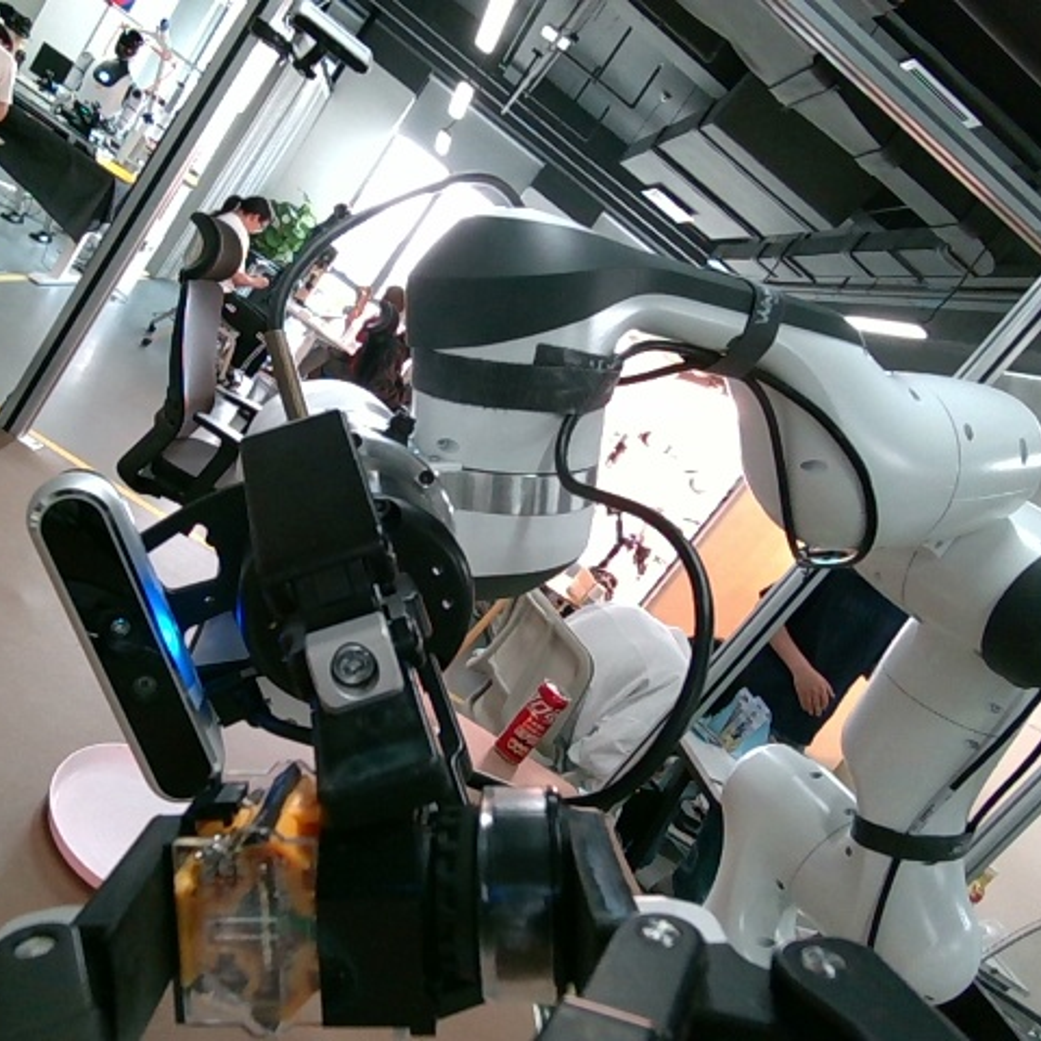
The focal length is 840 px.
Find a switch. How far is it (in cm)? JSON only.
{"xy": [252, 933], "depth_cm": 13.1}
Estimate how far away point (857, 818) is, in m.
0.689
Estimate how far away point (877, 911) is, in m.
0.672
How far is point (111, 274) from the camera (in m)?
1.277
